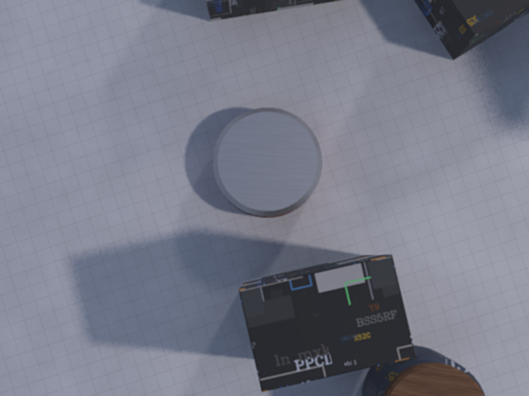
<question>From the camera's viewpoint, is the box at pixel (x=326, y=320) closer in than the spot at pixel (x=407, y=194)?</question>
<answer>yes</answer>
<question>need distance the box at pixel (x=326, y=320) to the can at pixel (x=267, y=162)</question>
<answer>~17.8 centimetres</answer>
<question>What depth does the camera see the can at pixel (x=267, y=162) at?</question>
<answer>~69.1 centimetres</answer>
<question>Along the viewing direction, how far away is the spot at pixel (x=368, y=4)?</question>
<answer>~73.4 centimetres</answer>
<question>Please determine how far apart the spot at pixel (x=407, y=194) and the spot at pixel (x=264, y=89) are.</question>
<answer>~14.4 centimetres</answer>
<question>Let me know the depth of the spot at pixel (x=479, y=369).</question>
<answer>~71.5 centimetres</answer>
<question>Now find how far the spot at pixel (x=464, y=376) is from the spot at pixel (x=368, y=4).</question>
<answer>~31.0 centimetres</answer>
